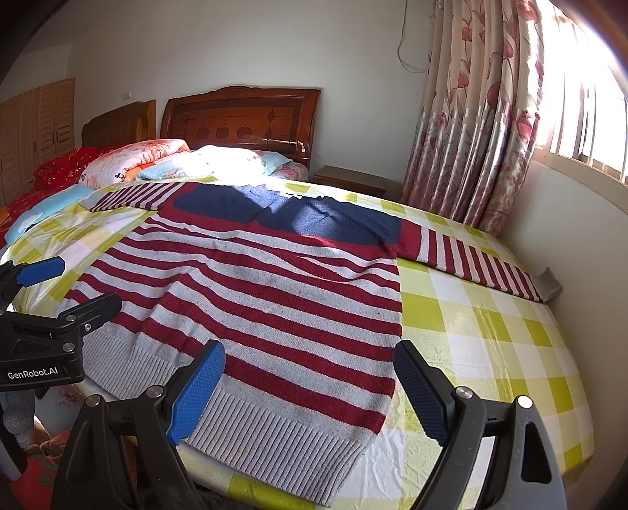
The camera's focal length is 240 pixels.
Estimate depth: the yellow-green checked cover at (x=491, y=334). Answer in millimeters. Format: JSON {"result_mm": 228}
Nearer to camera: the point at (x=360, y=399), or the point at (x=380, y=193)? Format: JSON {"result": "point at (x=360, y=399)"}
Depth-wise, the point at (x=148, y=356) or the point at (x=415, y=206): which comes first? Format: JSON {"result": "point at (x=148, y=356)"}
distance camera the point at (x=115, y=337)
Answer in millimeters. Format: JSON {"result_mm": 168}
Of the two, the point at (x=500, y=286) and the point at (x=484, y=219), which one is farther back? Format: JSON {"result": "point at (x=484, y=219)"}
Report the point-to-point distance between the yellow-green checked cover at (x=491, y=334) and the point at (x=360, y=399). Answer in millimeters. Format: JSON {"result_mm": 199}
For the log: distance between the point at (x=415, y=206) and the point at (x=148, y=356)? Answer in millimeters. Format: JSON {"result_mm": 1413}
